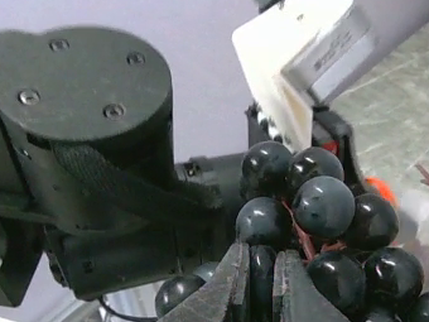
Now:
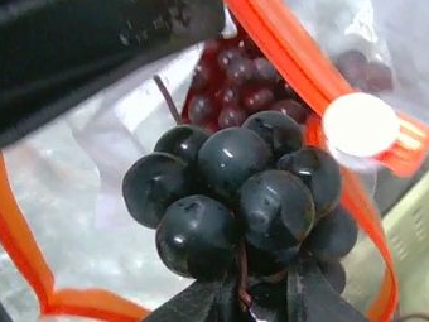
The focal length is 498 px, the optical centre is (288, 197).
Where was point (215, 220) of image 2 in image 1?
moved
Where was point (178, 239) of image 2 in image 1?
moved
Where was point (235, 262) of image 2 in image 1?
moved
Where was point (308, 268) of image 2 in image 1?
on the gripper
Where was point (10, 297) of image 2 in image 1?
out of view
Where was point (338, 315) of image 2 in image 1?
on the gripper
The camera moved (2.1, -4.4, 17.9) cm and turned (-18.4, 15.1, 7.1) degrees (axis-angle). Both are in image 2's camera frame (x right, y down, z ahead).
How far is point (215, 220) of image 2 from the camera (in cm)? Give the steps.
Match in image 1: it moved, so can't triangulate
Estimated depth: about 11.7 cm
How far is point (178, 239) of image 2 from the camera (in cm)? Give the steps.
Match in image 1: it moved, so can't triangulate
Estimated depth: about 11.5 cm
